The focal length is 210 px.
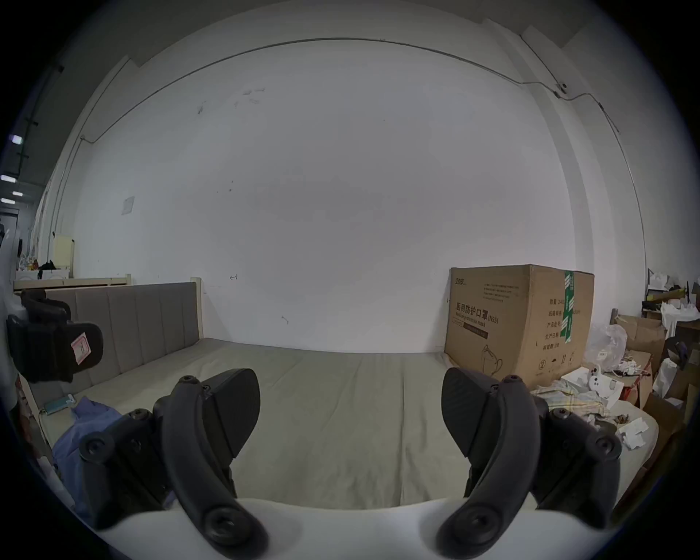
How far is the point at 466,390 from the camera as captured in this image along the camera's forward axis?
66 millimetres

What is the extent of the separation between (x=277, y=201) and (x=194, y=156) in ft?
2.886

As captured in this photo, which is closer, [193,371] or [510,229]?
[193,371]

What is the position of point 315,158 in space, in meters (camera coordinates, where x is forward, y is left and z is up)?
(1.073, 0.199, 0.713)

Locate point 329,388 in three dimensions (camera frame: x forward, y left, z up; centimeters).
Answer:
(70.5, 7.7, -40.2)

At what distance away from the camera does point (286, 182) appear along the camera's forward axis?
3.539 feet

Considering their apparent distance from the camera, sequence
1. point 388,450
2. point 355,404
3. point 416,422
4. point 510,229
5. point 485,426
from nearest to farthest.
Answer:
point 485,426, point 388,450, point 416,422, point 355,404, point 510,229

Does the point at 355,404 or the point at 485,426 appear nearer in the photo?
the point at 485,426

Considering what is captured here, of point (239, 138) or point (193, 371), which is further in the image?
point (239, 138)

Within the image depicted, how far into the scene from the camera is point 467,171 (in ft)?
3.428

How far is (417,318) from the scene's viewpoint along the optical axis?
1.098 m

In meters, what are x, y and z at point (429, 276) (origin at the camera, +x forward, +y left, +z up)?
(1.090, -0.441, 0.021)

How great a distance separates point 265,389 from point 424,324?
87.0 centimetres

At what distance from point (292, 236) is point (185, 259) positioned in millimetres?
783

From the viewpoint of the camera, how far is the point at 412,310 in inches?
43.16

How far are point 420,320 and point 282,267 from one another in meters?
0.817

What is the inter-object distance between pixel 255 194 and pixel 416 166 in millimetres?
963

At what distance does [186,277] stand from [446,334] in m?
1.669

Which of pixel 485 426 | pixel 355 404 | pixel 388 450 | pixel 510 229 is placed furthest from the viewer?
pixel 510 229

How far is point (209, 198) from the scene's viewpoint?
108.3 cm

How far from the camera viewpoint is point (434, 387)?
0.698 meters

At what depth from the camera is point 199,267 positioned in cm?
109.4

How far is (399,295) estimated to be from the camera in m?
1.094
